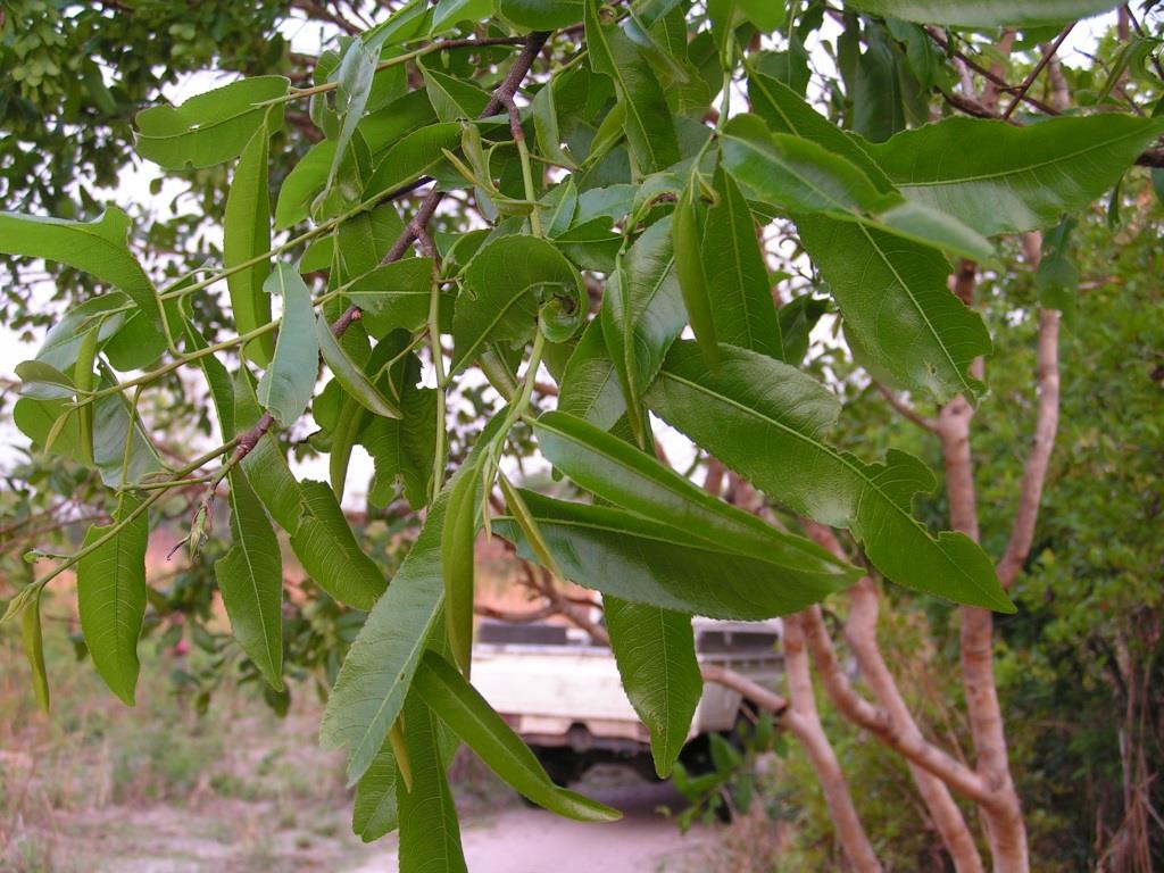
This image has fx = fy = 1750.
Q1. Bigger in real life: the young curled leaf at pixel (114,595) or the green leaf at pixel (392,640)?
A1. In real life, the green leaf.

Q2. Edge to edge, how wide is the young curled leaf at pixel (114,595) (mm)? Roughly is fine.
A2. My estimate is 31 mm.

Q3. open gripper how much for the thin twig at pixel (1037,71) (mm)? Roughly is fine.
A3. I'd put it at 5 mm.

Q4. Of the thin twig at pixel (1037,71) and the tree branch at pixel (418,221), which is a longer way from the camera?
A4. The farther one is the thin twig.

